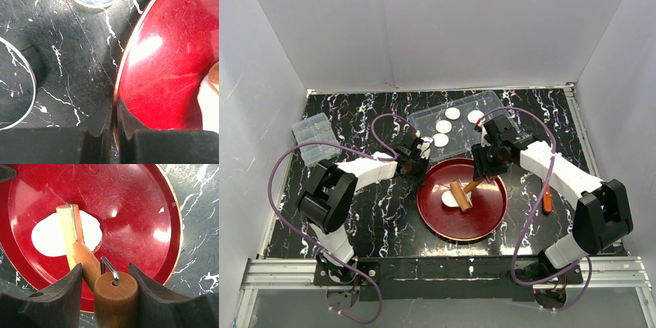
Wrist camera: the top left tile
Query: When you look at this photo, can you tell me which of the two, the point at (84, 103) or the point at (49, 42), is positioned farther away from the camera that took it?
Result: That would be the point at (84, 103).
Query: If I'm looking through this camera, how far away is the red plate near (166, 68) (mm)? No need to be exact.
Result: 145 mm.
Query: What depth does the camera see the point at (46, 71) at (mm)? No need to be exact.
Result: Roughly 130 mm.
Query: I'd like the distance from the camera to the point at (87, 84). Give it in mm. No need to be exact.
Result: The depth is 141 mm.
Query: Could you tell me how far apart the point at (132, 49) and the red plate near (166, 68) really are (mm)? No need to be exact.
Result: That's roughly 41 mm.
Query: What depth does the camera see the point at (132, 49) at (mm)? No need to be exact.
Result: I'd estimate 132 mm.
